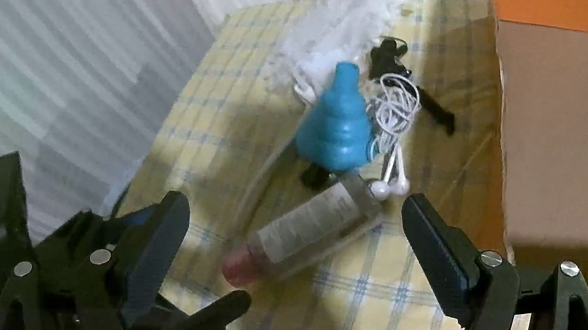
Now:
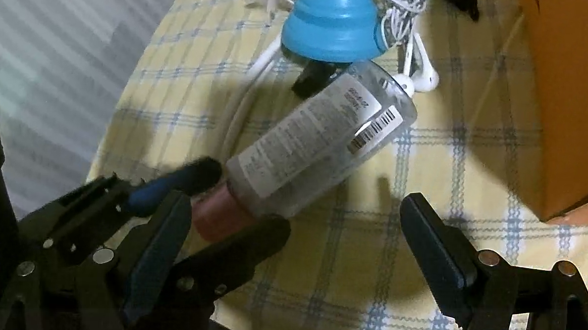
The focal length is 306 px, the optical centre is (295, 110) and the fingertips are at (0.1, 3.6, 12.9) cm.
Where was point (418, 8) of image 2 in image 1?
[403, 129]
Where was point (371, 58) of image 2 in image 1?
[361, 166]
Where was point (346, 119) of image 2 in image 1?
[335, 219]
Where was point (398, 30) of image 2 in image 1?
[385, 147]
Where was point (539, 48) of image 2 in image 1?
[491, 172]
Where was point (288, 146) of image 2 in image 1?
[294, 231]
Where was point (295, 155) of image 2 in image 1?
[298, 238]
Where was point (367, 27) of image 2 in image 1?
[361, 144]
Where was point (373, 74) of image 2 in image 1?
[358, 187]
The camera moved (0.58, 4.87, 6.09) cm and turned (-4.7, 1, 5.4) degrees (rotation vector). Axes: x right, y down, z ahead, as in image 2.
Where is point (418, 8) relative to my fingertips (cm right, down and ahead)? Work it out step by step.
Match in image 1: (403, 129)
Lens distortion: too large to triangulate
Estimated depth ≈ 16.3 cm
Right of the camera ≈ 7.3 cm
Down from the camera ≈ -6.0 cm
From the fingertips = (right, down, depth) - fingertips = (7.3, -6.0, 16.3) - (0.1, 3.6, 12.9) = (7.2, -9.6, 3.4) cm
Is that point where the fingertips would close? no
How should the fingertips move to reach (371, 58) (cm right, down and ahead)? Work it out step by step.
Match in image 1: (361, 166)
Lens distortion: small
With the camera's turn undone = (361, 166) rotated by (4.7, -1, -5.4) degrees = (358, 134)
Shift in y = 134 - 58 = 76 px
Pixels from centre = 134 - 110 = 24 px
Depth = (focal length * move down - pixels from centre * move ahead) / shift = (306 * 4.87 - 24 * 6.09) / 76 = (1490.22 - 146.16) / 76 = 1344.06 / 76 = 17.7 cm
Right of the camera ≈ 4.5 cm
Down from the camera ≈ -3.1 cm
From the fingertips = (right, down, depth) - fingertips = (4.5, -3.1, 17.7) - (0.1, 3.6, 12.9) = (4.4, -6.7, 4.8) cm
Is that point where the fingertips would close? no
